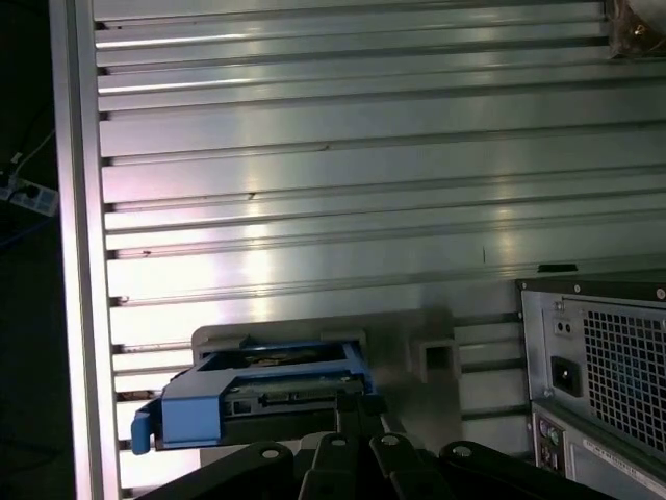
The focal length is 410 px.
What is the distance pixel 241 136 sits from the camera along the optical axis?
1.173 feet

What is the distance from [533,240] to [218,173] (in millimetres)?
280

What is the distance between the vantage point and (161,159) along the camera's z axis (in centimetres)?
35.6

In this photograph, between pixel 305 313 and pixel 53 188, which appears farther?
pixel 53 188

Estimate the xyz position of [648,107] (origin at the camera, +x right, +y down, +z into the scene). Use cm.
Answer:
(28.6, -13.2, 36.7)

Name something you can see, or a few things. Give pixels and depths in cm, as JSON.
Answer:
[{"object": "disk", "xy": [271, 402], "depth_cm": 19.5}]

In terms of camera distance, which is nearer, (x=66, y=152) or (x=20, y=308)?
(x=66, y=152)

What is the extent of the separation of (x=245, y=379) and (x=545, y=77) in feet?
1.174

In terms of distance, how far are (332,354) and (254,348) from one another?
6.2cm

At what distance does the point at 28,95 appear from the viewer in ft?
3.900

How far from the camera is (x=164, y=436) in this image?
0.187 metres

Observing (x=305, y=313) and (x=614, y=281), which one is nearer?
(x=614, y=281)

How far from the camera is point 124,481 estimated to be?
34.2cm

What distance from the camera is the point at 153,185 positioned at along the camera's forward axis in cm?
35.4

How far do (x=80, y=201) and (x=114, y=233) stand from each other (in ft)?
0.132

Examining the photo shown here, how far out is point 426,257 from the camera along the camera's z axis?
0.356 metres

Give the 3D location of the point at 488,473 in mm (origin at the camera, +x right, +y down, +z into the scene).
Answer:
(39, 54, 100)

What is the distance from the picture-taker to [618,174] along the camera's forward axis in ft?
1.193
